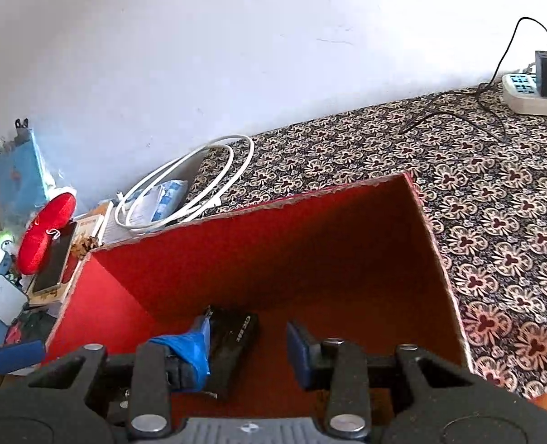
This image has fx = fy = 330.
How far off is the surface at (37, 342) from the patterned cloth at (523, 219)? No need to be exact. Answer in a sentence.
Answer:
The vector from the patterned cloth at (523, 219) to the surface at (37, 342) has a length of 45 cm.
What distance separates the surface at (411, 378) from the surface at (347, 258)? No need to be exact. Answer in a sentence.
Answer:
Measured in 3D, the distance from the surface at (411, 378) to the surface at (347, 258) is 21 cm.
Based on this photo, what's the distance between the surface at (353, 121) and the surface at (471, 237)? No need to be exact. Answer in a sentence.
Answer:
The actual distance between the surface at (353, 121) and the surface at (471, 237) is close to 31 cm.
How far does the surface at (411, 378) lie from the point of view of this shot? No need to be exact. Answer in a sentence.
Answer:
The camera sees the surface at (411, 378) at a depth of 7 cm.
